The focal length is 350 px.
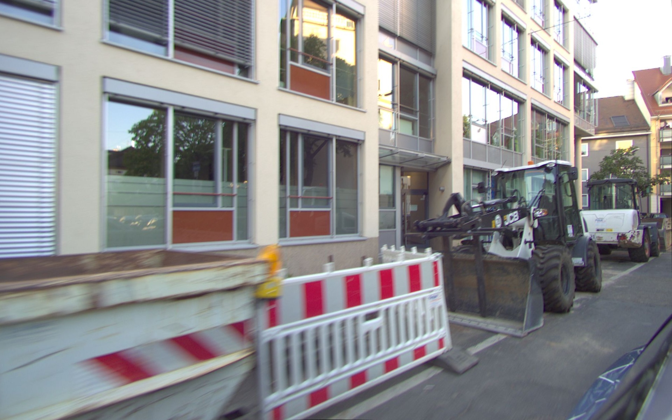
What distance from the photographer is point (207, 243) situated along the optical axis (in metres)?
6.52

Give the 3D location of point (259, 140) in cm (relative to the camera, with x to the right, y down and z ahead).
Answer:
(-146, -127, 706)

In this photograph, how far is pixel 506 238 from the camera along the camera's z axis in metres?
6.55

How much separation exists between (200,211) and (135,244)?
1184mm

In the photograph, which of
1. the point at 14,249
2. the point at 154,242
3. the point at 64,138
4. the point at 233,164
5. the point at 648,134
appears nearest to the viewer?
the point at 14,249

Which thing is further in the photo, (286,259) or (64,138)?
(286,259)

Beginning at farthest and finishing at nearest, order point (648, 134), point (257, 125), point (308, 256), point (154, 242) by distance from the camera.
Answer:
point (648, 134) → point (308, 256) → point (257, 125) → point (154, 242)

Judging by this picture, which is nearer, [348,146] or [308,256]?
[308,256]

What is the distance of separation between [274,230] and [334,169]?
11.6 feet

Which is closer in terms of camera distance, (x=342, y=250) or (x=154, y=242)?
(x=154, y=242)

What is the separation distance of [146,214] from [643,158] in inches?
1755

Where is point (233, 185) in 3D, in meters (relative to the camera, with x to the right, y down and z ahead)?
(-2.33, -0.47, 8.28)

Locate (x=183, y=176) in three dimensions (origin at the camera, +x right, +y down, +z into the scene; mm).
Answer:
(-4997, -971, 11709)

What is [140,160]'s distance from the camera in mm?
13795

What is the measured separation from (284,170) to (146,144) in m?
5.33

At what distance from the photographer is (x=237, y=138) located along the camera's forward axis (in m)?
8.40

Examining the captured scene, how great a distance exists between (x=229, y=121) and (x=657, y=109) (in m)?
49.7

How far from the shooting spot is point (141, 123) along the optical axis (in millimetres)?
8161

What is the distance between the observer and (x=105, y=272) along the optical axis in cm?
540

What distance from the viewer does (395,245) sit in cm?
513

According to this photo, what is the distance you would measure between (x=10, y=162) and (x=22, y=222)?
31.5 inches

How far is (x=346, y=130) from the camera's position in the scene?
858 centimetres

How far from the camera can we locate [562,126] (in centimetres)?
1938
